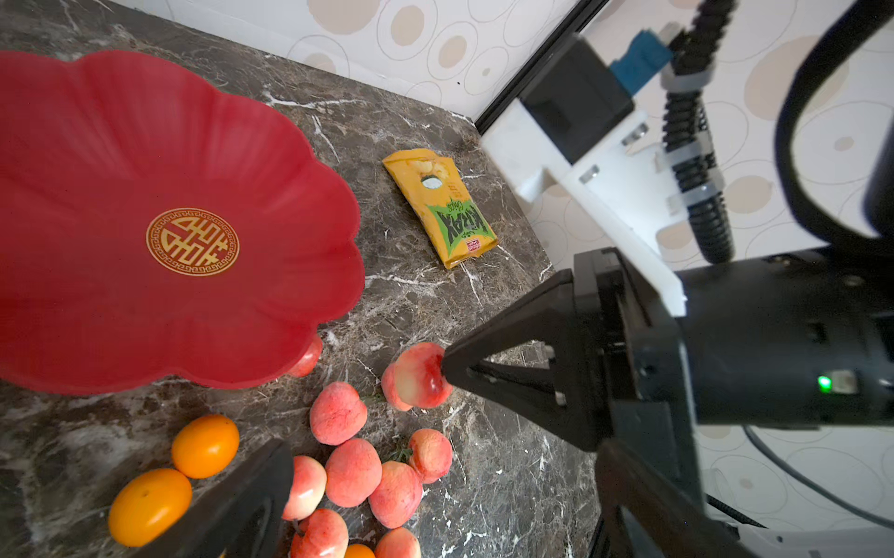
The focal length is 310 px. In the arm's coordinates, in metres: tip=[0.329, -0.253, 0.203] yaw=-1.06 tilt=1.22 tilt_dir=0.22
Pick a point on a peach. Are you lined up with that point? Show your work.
Peach: pixel (336, 409)
Going straight down, the gripper lands at: (272, 498)
Gap right in the image: about 0.021 m
Gap up in the image: about 0.051 m
Image right, in the arm's axes = (cos(yaw), sin(yaw)) = (cos(-1.06), sin(-1.06)) = (0.489, -0.872)
Image up, in the arm's axes = (-sin(yaw), cos(yaw)) = (0.872, 0.489)
Move = gap right * image right + gap up * image up = 0.021 * (0.489, -0.872) + 0.051 * (0.872, 0.489) = (0.055, 0.007) m
New position = tip + move = (0.329, -0.253) + (0.055, 0.007) = (0.384, -0.246) m
Distance to move = sqrt(0.055^2 + 0.007^2) = 0.055 m
Lined up (within 0.02 m)? 0.055 >= 0.02, so no
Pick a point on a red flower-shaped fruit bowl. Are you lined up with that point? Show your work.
Red flower-shaped fruit bowl: pixel (181, 260)
Going straight down, the gripper lands at: (272, 498)
Gap right in the image: about -0.112 m
Gap up in the image: about 0.140 m
Image right, in the arm's axes = (cos(yaw), sin(yaw)) = (cos(-1.06), sin(-1.06)) = (0.489, -0.872)
Image up, in the arm's axes = (-sin(yaw), cos(yaw)) = (0.872, 0.489)
Move = gap right * image right + gap up * image up = -0.112 * (0.489, -0.872) + 0.140 * (0.872, 0.489) = (0.067, 0.166) m
New position = tip + move = (0.329, -0.253) + (0.067, 0.166) = (0.396, -0.087) m
Distance to move = sqrt(0.067^2 + 0.166^2) = 0.179 m
Lined up (within 0.02 m)? 0.179 >= 0.02, so no
